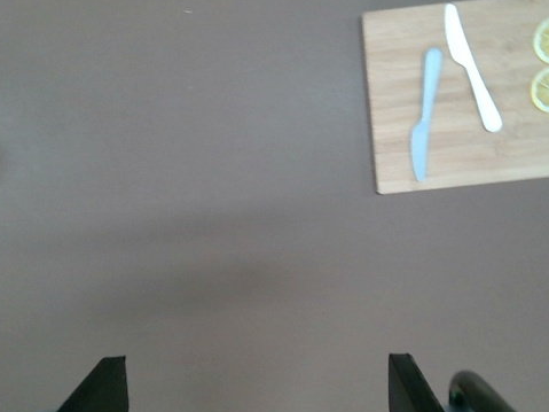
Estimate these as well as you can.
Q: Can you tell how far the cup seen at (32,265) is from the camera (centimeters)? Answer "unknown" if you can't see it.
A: unknown
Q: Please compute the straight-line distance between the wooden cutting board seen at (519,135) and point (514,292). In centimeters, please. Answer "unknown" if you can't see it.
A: 21.9cm
